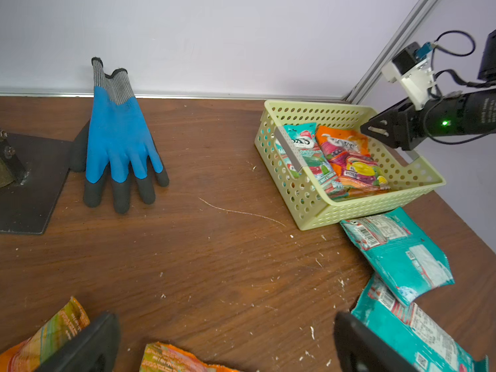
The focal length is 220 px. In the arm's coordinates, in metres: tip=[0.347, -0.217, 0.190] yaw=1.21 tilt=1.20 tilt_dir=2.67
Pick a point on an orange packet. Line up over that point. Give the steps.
Orange packet: at (176, 358)
Going straight down, the gripper lands at: (178, 361)
Offset right in the image ≈ -0.002 m
Offset up in the image ≈ 0.002 m
Image right, in the arm's axes = (cos(yaw), sin(yaw)) = (cos(1.21), sin(1.21)) = (0.353, 0.936)
Image up, in the arm's axes = (-sin(yaw), cos(yaw)) = (-0.936, 0.353)
Move = offset right × image right + offset up × image up = -0.002 × (0.353, 0.936) + 0.002 × (-0.936, 0.353) = (-0.003, -0.001) m
Target = tip + move = (0.347, -0.217) + (-0.003, -0.001) = (0.344, -0.218) m
Length of the move = √((-0.003)² + (-0.001)²) = 0.003 m
Lined up before moving (within 0.02 m)? 0.003 < 0.02, so yes
